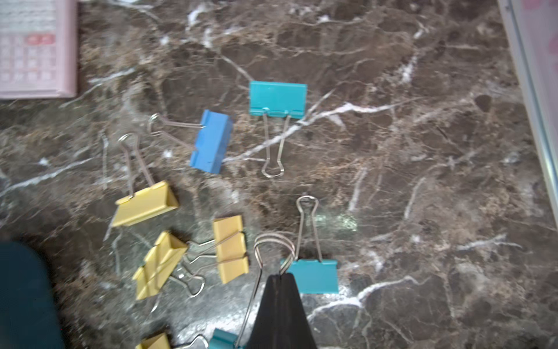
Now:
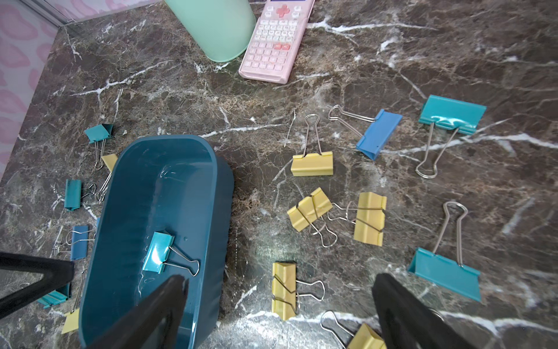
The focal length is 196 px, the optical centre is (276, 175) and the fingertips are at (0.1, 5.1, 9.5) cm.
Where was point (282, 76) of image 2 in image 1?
[58, 88]
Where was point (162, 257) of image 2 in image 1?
out of view
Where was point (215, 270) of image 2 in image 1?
out of view
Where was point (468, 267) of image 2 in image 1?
[327, 258]
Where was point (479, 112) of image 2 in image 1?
[302, 93]
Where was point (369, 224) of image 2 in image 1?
[226, 260]
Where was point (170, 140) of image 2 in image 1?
out of view
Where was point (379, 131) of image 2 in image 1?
[209, 140]
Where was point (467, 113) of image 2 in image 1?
[291, 96]
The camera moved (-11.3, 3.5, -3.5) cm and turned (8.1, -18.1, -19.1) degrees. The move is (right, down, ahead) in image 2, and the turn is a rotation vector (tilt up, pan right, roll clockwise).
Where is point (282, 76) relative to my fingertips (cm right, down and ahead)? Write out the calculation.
Match in image 1: (58, 88)
Lens distortion: small
Without the rotation = (58, 88) rotated by (-8.1, 18.1, 19.1) degrees = (194, 93)
Disparity in x = 194 - 282 = -88 px
Pixels from centre = 194 - 276 = -82 px
Depth = (focal length × move right - pixels from centre × move ahead) / disparity = (196 × (-11.3) - (-82) × (-3.5)) / (-88) = (-2214.8 - 287) / (-88) = -2501.8 / (-88) = 28.4 cm
Right of the camera ≈ 0.8 cm
Down from the camera ≈ -13.4 cm
Offset = (right, down, depth) - fingertips = (0.8, -13.4, 28.4) - (0.1, 5.1, 9.5) = (0.7, -18.5, 18.9) cm
Is that point where the fingertips would close? no
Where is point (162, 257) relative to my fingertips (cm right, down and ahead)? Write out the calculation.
Match in image 1: out of view, so can't triangulate
Depth by eye ≈ 27.6 cm
Right of the camera ≈ -16.2 cm
Down from the camera ≈ 10.8 cm
Offset = (right, down, depth) - fingertips = (-16.2, 10.8, 27.6) - (0.1, 5.1, 9.5) = (-16.3, 5.7, 18.1) cm
Is that point where the fingertips would close? no
